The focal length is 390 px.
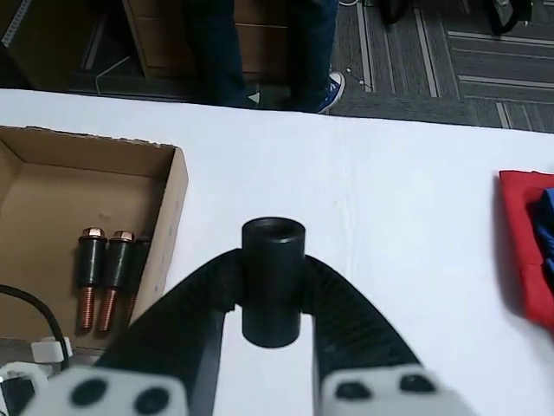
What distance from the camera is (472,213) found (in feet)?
1.166

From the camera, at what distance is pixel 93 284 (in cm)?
29.0

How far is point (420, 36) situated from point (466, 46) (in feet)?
0.523

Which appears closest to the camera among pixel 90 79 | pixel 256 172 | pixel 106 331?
pixel 106 331

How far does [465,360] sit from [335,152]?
0.206 metres

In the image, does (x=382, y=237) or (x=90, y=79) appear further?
(x=90, y=79)

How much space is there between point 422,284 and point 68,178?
1.027 feet

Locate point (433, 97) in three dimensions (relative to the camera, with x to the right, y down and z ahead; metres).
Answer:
(0.467, -0.347, 1.226)

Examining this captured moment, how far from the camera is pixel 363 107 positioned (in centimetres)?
118.6

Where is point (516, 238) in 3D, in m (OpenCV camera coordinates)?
(0.192, 0.025, 0.324)

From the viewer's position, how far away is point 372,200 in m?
0.354

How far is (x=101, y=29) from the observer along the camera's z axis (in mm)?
1271

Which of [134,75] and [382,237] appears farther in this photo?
[134,75]

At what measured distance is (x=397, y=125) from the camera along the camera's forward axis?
39.4 cm

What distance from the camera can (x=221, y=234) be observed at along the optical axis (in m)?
0.327

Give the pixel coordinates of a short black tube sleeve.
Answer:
(272, 300)

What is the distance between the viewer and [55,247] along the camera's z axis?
1.017ft

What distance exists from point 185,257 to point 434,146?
0.849ft
